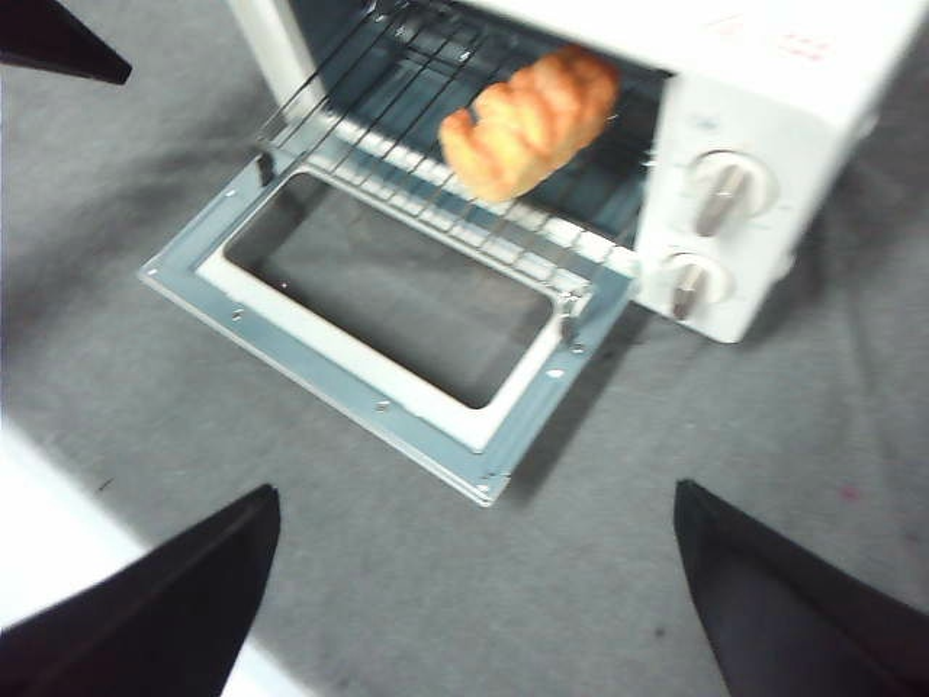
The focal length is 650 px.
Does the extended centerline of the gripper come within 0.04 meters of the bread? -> no
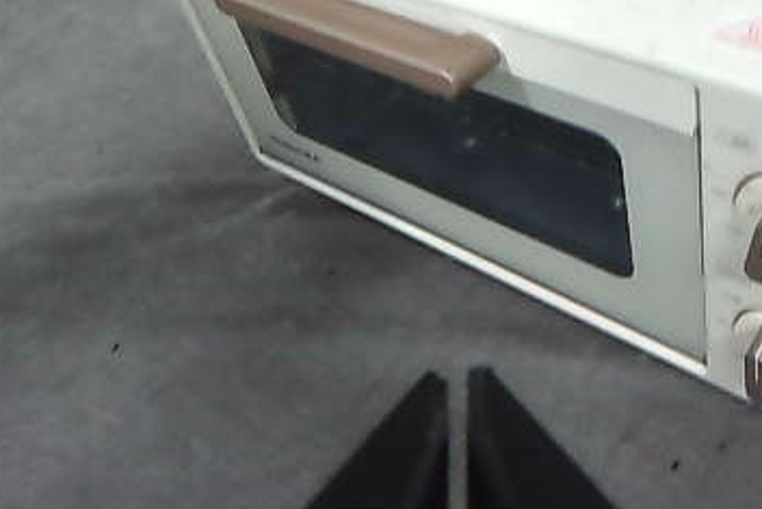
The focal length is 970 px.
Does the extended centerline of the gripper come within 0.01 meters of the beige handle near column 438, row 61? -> no
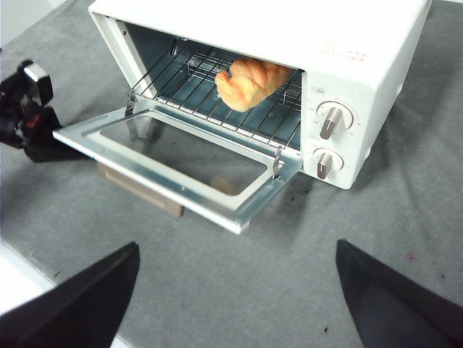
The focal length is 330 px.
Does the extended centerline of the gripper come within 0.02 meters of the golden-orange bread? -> no
